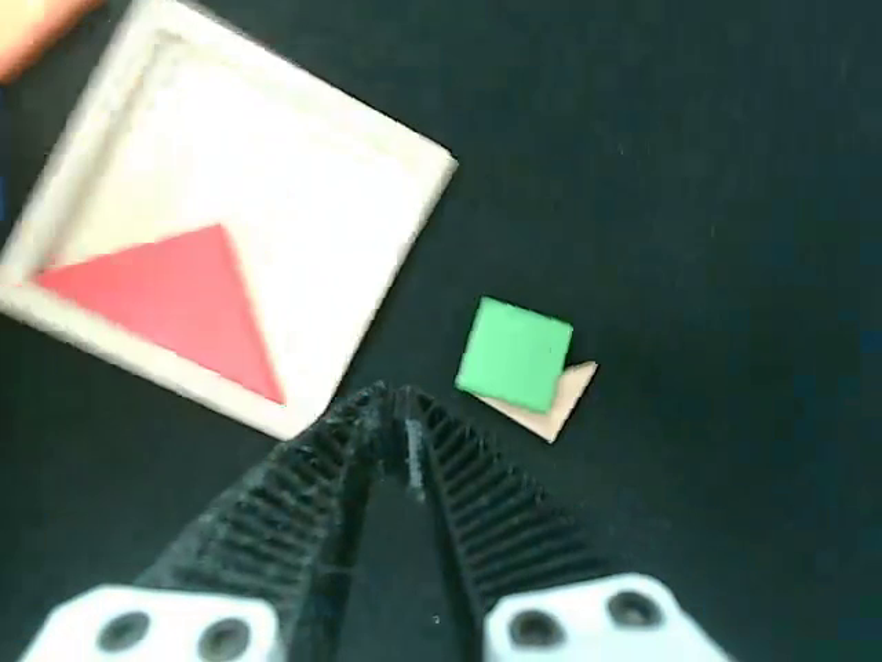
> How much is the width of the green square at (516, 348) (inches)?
1.4 inches
